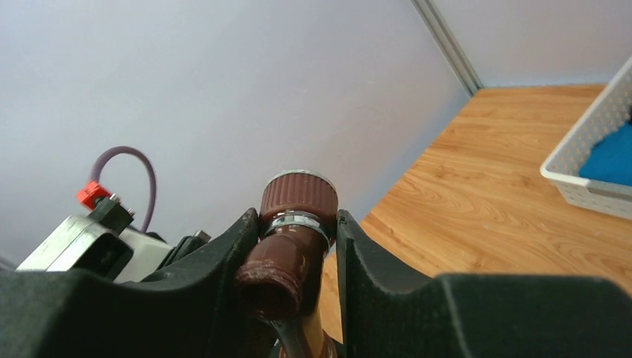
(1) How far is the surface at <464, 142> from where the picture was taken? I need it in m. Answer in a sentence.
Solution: Looking through the camera, the surface at <464, 142> is about 0.736 metres away.
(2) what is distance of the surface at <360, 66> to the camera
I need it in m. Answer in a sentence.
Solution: The estimated depth of the surface at <360, 66> from the camera is 0.754 metres.
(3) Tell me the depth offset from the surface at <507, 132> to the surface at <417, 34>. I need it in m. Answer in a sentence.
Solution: Depth-wise, the surface at <417, 34> exceeds the surface at <507, 132> by 0.122 metres.
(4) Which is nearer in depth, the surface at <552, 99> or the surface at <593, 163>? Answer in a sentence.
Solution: Of the surface at <552, 99> and the surface at <593, 163>, the shallower in depth is the surface at <593, 163>.
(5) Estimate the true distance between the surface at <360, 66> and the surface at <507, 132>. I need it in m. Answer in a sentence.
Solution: The surface at <360, 66> and the surface at <507, 132> sit about 0.351 metres from each other.
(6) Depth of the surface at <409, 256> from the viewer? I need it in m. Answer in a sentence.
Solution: The picture puts the surface at <409, 256> at a depth of 0.616 metres.
